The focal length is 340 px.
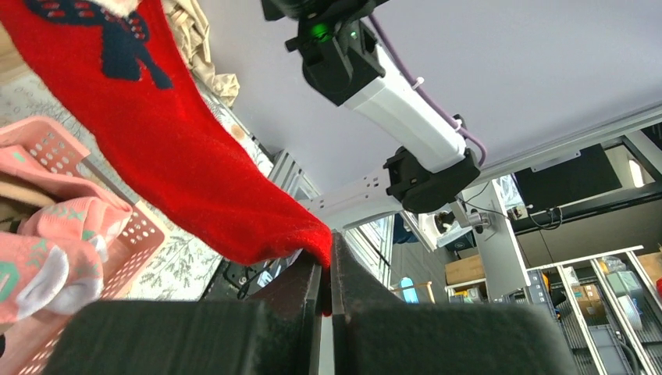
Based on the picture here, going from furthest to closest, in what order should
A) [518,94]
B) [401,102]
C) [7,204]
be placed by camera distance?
[518,94]
[7,204]
[401,102]

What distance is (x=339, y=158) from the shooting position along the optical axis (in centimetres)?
92.1

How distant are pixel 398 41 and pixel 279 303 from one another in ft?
2.313

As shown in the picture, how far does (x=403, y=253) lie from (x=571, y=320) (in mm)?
1890

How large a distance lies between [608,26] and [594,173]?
36.7 centimetres

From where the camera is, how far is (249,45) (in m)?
0.762

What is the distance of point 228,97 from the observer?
816mm

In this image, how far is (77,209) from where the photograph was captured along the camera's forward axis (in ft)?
1.243

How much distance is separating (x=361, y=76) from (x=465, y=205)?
84.7 centimetres

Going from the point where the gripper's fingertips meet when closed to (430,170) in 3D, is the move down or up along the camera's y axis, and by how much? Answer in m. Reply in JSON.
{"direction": "up", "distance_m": 0.046}

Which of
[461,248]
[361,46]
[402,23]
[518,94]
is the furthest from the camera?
[461,248]

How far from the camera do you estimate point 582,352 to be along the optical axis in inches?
128.10

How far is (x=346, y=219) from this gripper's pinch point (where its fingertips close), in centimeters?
39.4

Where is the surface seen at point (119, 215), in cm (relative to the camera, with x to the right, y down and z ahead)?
(-26.9, 3.0, 41.8)

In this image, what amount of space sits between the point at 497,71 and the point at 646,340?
386.2cm

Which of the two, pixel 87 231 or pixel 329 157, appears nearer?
pixel 87 231

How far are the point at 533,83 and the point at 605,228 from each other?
14.310ft

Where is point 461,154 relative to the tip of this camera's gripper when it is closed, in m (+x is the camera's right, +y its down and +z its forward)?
(0.165, -0.065, 0.273)

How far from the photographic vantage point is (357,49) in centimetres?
29.4

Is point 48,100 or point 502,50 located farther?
point 502,50

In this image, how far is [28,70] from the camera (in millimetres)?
466

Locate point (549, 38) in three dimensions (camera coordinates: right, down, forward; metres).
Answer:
(0.414, -0.292, 0.635)

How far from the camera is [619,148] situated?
4.674 metres

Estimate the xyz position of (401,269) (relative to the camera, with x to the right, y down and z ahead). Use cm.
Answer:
(69.4, 78.7, 338.5)

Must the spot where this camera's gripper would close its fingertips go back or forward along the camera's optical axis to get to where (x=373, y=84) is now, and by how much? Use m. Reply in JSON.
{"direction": "forward", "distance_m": 0.175}

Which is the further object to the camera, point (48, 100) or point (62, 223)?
point (48, 100)

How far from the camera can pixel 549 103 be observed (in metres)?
0.714
